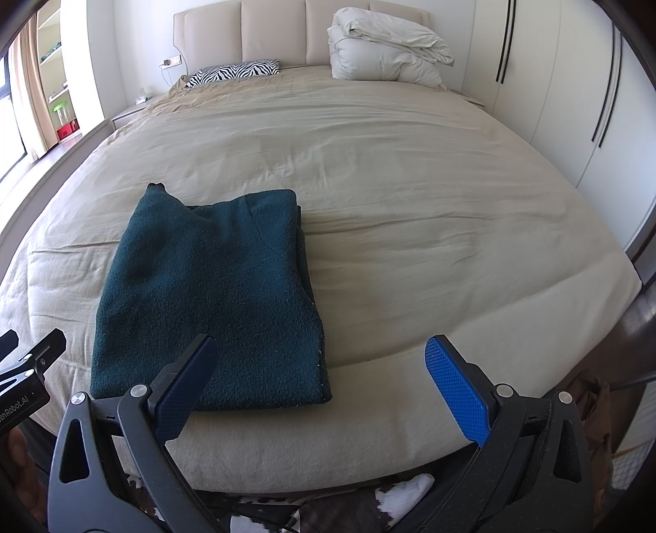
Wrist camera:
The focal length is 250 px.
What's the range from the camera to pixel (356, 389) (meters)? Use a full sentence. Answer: Relative to the camera, pixel (356, 389) sits at a depth of 0.199 m.
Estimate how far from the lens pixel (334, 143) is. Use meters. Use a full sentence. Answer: Pixel (334, 143) appears at a camera distance of 0.494 m.
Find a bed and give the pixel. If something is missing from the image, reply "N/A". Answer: (410, 185)
